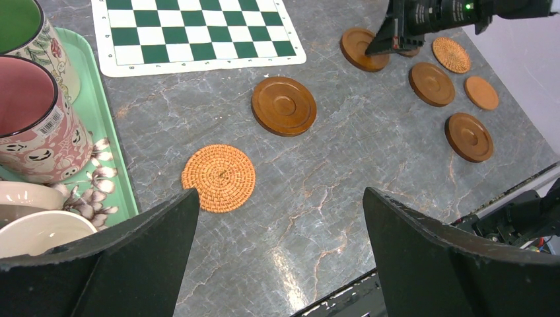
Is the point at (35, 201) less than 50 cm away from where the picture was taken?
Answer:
Yep
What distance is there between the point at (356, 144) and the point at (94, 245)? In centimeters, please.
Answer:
45.0 cm
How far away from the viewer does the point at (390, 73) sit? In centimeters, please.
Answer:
58.8 cm
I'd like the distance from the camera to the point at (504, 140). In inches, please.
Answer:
24.3 in
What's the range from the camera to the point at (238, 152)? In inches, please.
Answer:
16.3 in
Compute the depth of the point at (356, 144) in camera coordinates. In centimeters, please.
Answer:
48.9 cm
